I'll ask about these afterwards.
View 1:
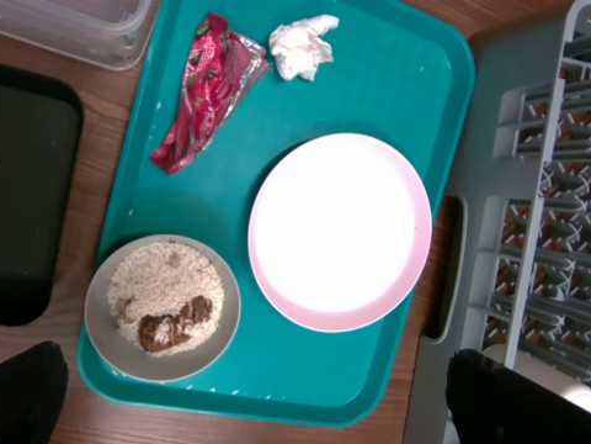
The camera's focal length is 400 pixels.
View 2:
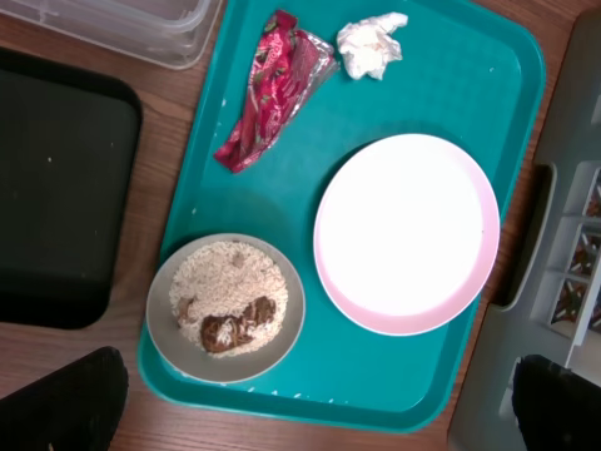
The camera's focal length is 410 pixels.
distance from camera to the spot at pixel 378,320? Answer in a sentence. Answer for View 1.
The scene depth at the spot at pixel 378,320 is 0.408 metres.
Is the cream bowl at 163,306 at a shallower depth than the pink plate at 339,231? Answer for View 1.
Yes
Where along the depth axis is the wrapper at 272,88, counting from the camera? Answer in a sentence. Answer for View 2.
The range from the camera to the wrapper at 272,88 is 0.332 metres.
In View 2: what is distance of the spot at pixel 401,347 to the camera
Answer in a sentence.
The range from the camera to the spot at pixel 401,347 is 0.403 metres.
